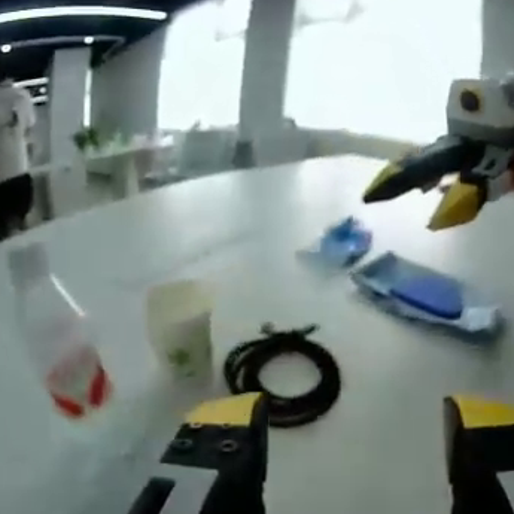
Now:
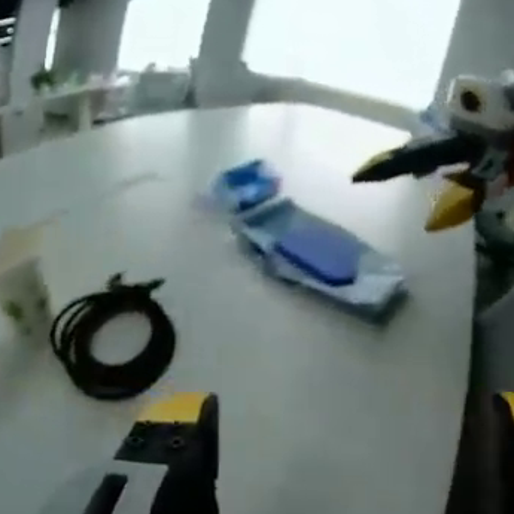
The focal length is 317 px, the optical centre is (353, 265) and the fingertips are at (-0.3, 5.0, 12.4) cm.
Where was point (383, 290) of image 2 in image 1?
[488, 318]
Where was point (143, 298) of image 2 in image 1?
[299, 341]
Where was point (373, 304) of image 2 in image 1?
[486, 329]
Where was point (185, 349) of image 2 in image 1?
[349, 381]
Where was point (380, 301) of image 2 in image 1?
[490, 326]
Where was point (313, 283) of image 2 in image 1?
[433, 318]
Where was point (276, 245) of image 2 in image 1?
[392, 290]
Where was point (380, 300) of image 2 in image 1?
[490, 325]
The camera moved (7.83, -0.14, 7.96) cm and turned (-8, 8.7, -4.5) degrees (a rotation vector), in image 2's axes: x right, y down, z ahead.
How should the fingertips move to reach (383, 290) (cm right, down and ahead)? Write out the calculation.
In image 1: (488, 318)
Lens distortion: too large to triangulate
Depth by eye ≈ 31.6 cm
Right of the camera = (x - centre x) × depth / focal length = (383 - 353) × 31.6 / 317 = 3.0 cm
Down from the camera = (y - centre y) × depth / focal length = (290 - 265) × 31.6 / 317 = 2.5 cm
Offset = (right, down, depth) - fingertips = (3.0, 2.5, 31.6) - (-0.3, 5.0, 12.4) = (3.3, -2.5, 19.2) cm
Would the fingertips close on that exact spot? no
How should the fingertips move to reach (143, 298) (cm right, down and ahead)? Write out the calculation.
In image 1: (299, 341)
Lens distortion: too large to triangulate
Depth by eye ≈ 23.1 cm
Right of the camera ≈ -18.3 cm
Down from the camera ≈ 2.9 cm
Offset = (right, down, depth) - fingertips = (-18.3, 2.9, 23.1) - (-0.3, 5.0, 12.4) = (-18.0, -2.1, 10.7) cm
Would the fingertips close on that exact spot? no
